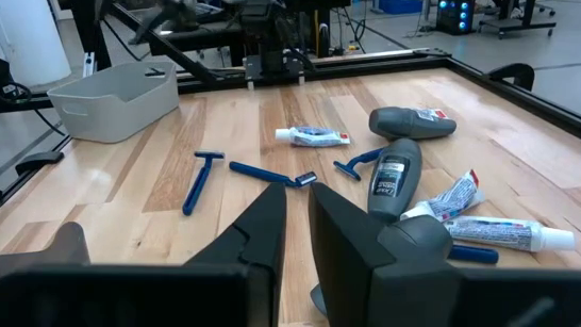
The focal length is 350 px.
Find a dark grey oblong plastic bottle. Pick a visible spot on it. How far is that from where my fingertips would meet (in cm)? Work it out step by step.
Where the fingertips would meet: pixel (298, 195), depth ≈ 10.9 cm
Dark grey oblong plastic bottle: pixel (397, 123), depth ≈ 45.0 cm
Ahead = object depth - fingertip depth = 45.0 - 10.9 = 34.1 cm
Right of the fingertips ≈ 16.3 cm
Down from the fingertips ≈ -3.7 cm
Distance = √(ahead² + right² + down²) = √(34.1² + 16.3² + (-3.7)²) = 38.0 cm
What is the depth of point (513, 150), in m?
0.421
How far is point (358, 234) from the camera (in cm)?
7.1
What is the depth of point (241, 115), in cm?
61.0
